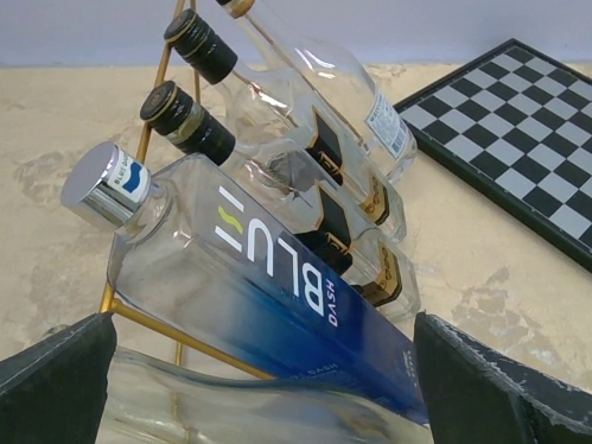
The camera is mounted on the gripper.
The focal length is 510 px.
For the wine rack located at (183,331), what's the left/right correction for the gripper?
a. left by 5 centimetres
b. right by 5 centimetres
a
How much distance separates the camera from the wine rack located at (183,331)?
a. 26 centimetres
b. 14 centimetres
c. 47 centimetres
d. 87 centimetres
a
